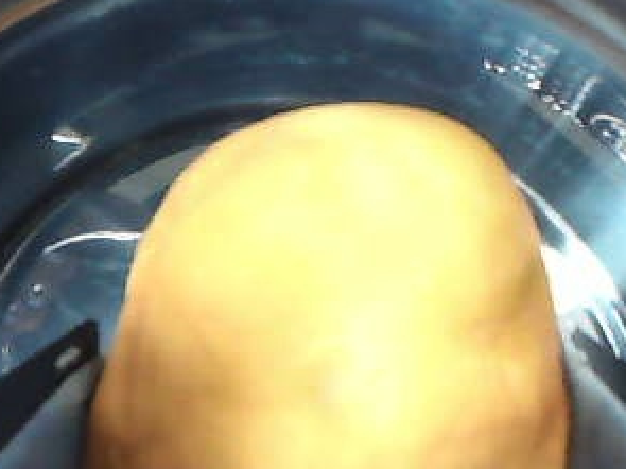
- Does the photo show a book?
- nope
- Quick check: how far is the spot at 266,257 from the orange-brown potato at pixel 329,336? No need to be exact. Write numbers in words.
- eleven millimetres
- Depth of the spot at 285,274 from the viewer? No need to be exact. Write numbers in words.
- ninety-nine millimetres
- i need the depth for the spot at 344,359
No need to be exact. Write numbers in words.
- ninety-six millimetres
